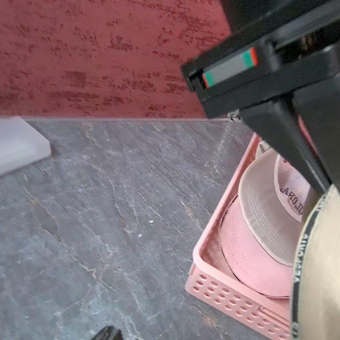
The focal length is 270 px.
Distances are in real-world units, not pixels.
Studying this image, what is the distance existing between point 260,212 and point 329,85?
0.328 meters

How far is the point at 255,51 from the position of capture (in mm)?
101

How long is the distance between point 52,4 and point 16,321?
428 mm

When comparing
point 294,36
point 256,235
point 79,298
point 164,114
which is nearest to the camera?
point 294,36

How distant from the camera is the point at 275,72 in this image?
99mm

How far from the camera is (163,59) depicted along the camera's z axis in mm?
606

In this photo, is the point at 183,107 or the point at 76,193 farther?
the point at 183,107

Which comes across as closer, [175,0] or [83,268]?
[83,268]

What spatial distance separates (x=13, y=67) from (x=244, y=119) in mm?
519

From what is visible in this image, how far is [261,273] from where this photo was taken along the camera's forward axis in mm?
354

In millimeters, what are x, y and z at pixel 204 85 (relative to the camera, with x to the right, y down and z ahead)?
(17, -37, 126)

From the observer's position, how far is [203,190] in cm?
47.9

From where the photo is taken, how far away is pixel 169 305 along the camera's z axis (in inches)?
12.74

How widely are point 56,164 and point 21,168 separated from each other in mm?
42

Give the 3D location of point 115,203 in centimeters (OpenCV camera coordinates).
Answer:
(-7.4, 4.8, 42.1)

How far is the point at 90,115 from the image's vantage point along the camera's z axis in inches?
25.20

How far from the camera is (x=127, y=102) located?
2.114 ft
